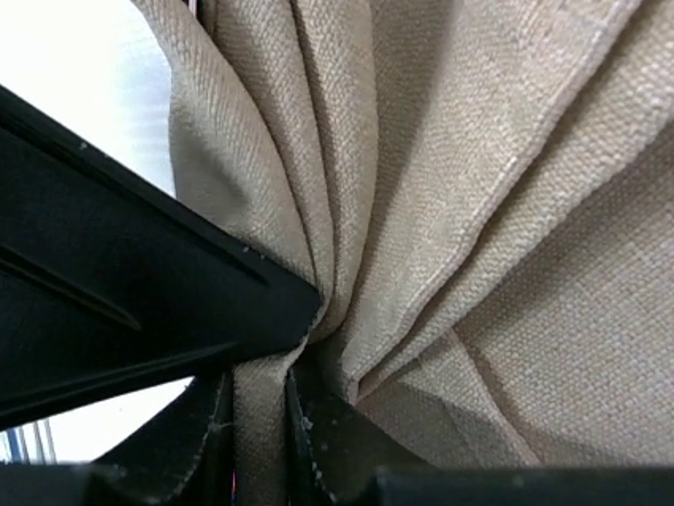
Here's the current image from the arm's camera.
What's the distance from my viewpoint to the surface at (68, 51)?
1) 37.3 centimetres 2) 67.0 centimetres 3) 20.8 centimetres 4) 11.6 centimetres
3)
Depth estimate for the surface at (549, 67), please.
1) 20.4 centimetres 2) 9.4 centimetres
2)
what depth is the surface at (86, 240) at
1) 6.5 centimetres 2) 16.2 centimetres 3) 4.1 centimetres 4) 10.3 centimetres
4)
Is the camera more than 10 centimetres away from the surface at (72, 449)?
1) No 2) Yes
2)
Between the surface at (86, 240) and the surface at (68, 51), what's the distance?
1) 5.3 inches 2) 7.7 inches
1)
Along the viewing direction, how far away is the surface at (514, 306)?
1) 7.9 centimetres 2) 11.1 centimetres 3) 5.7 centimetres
2)
